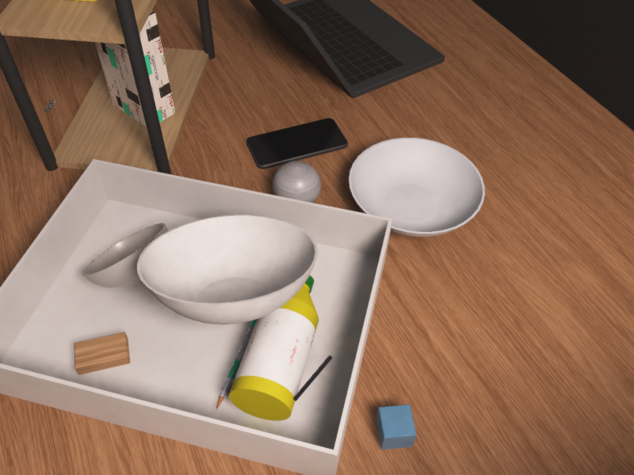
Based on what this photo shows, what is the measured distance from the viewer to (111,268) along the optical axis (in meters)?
0.678

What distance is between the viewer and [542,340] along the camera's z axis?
0.718 meters

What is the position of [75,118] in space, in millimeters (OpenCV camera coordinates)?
(-379, -187, 945)

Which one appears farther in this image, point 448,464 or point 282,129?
point 282,129

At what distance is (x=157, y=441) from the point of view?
0.631 meters

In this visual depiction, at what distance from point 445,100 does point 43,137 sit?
2.059 feet

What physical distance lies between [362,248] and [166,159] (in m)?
0.307

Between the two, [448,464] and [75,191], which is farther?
[75,191]

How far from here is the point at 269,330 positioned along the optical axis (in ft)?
2.101

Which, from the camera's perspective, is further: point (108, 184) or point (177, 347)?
point (108, 184)

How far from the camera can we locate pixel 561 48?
105.1 centimetres

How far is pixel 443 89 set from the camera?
1032 millimetres

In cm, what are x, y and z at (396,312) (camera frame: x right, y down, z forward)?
(9.8, 9.2, 74.0)

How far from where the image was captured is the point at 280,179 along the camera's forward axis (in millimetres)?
804

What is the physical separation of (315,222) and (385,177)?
0.161m

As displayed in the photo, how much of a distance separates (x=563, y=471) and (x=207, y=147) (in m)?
0.644

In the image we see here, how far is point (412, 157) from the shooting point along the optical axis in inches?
34.86
